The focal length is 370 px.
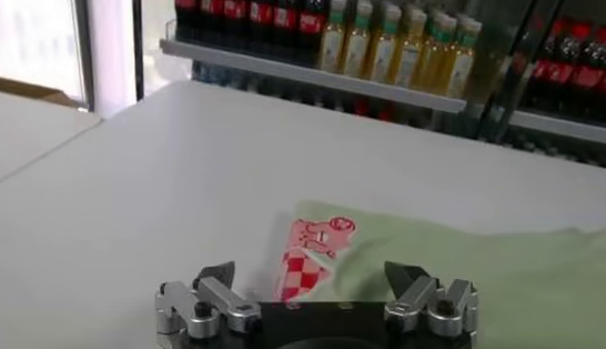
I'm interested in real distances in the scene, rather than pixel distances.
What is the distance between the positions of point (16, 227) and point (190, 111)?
0.838 feet

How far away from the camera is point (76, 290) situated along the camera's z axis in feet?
0.701

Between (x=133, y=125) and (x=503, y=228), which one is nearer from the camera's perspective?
(x=503, y=228)

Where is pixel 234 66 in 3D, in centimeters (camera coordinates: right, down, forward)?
(-19.9, -31.3, 106.0)

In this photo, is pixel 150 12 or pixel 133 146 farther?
pixel 150 12

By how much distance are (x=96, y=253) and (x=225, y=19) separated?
3.033ft

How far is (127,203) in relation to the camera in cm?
29.1

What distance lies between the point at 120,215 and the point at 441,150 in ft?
1.319

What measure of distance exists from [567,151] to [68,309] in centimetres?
151.2

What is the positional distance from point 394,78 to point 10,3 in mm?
1859

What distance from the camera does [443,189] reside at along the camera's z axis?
40.9 cm

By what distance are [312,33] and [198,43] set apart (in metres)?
0.329

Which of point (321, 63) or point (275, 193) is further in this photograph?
point (321, 63)

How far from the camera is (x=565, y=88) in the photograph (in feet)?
3.379

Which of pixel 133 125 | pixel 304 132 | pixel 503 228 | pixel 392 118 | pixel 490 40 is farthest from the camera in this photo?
pixel 392 118

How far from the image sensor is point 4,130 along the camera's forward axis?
34.0 cm

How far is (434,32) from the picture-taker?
3.304 ft

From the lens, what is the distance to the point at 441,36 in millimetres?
1000

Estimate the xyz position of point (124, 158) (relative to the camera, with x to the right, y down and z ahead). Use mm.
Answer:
(-172, -16, 347)

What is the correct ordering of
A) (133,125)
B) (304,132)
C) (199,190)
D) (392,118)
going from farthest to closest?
(392,118) > (304,132) > (133,125) > (199,190)

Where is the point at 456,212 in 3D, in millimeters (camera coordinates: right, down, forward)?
(154, 39, 373)

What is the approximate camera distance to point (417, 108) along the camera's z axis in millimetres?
1280

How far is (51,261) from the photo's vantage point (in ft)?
0.747
